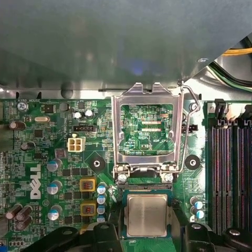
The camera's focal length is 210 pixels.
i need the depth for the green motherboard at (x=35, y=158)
Approximately 161mm.

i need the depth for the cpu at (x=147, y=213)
Approximately 152mm.

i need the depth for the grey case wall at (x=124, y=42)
Approximately 78mm.

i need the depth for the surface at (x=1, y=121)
Approximately 159mm.

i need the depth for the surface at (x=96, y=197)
Approximately 160mm.

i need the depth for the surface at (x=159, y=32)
Approximately 69mm.

